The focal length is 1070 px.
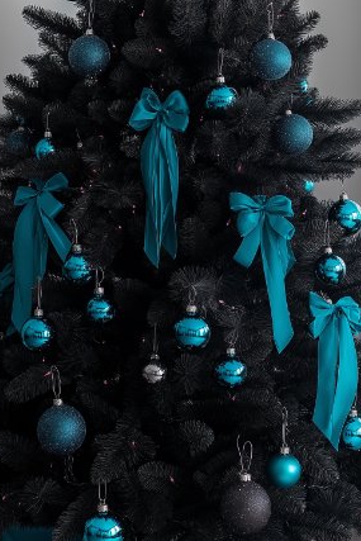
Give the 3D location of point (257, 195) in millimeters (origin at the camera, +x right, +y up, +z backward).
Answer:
(189, 183, -2629)

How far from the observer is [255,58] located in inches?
104

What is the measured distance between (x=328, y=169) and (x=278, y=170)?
15cm

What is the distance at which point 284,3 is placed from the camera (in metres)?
2.80

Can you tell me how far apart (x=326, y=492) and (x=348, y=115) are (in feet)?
3.18

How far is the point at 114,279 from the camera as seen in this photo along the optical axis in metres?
2.69

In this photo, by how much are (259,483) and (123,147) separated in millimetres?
885

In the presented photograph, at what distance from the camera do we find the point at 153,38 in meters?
2.66

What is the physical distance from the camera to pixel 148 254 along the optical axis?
8.68 feet

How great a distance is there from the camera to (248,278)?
2.74 meters

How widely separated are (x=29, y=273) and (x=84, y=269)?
213mm

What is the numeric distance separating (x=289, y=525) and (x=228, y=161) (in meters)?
0.91

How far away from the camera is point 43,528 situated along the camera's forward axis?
301cm

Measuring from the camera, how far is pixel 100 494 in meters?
2.62

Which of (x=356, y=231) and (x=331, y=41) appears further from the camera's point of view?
(x=331, y=41)

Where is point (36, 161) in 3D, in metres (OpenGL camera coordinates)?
(-0.37, 0.28, -2.74)

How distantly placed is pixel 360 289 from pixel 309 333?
183 mm

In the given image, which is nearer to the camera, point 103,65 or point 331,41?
point 103,65

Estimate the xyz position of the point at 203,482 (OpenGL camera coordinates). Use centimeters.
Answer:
(5, -51, -262)

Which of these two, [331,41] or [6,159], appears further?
[331,41]

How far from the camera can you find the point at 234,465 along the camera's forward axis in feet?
8.57
